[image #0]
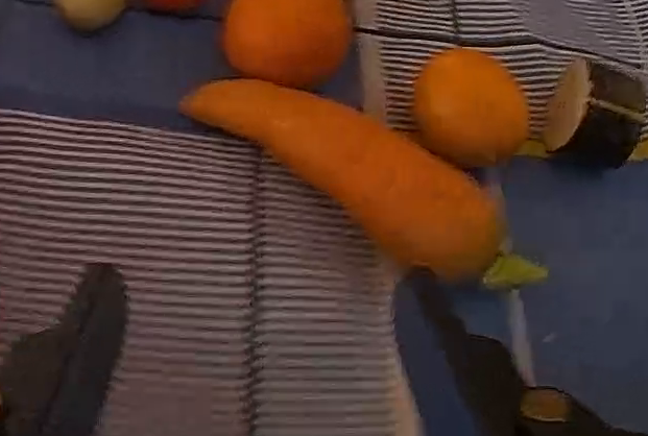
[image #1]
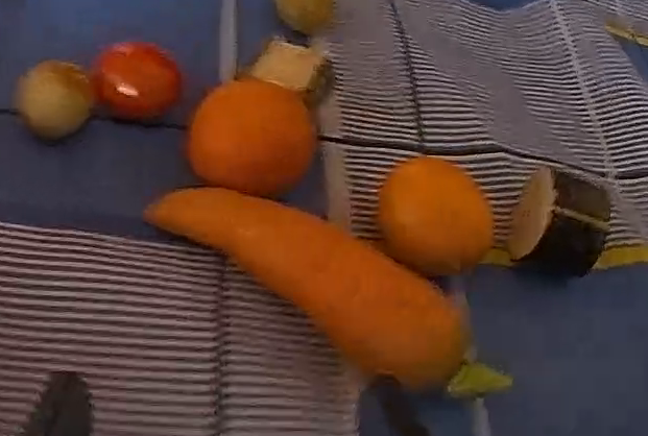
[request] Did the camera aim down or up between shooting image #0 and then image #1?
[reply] up
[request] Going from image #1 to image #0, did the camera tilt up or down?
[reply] down
